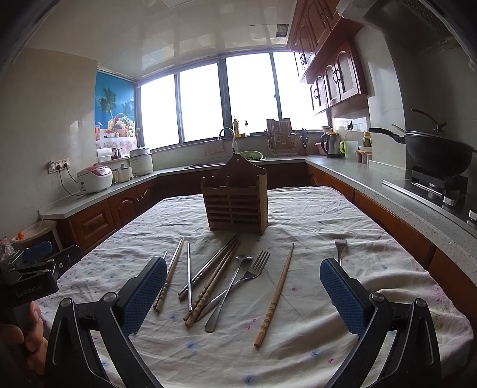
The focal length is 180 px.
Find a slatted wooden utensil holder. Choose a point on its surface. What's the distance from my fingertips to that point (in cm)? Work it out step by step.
Where the fingertips would meet: pixel (243, 255), depth ≈ 12.9 cm
Slatted wooden utensil holder: pixel (235, 200), depth ≈ 41.8 cm
Ahead = object depth - fingertip depth = 41.8 - 12.9 = 28.9 cm
Right of the fingertips ≈ -1.6 cm
Down from the fingertips ≈ -4.8 cm
Total distance = √(ahead² + right² + down²) = √(28.9² + (-1.6)² + (-4.8)²) = 29.3 cm
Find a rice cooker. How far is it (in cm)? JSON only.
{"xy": [141, 156], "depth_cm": 171.7}
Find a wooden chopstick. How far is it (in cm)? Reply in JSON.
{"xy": [261, 336], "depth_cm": 17.0}
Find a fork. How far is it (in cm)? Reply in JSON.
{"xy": [257, 267], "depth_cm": 30.5}
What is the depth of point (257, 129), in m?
2.153
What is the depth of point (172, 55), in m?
1.636
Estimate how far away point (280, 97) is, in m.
2.010
